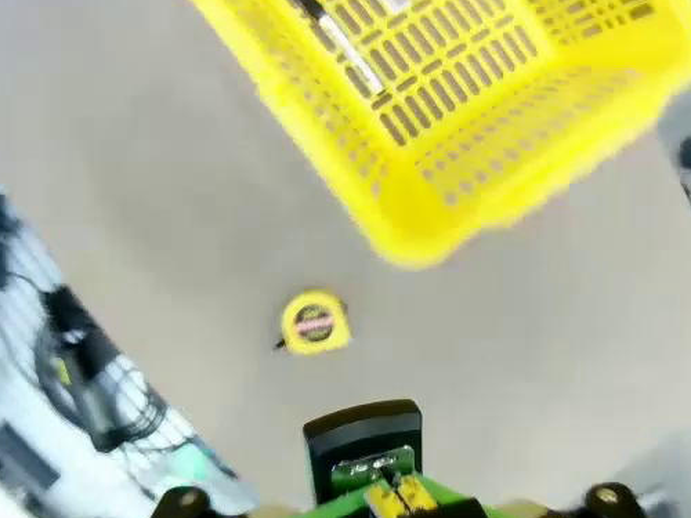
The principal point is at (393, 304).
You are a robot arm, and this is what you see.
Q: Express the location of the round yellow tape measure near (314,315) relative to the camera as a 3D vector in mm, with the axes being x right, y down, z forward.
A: (-74, 8, 471)
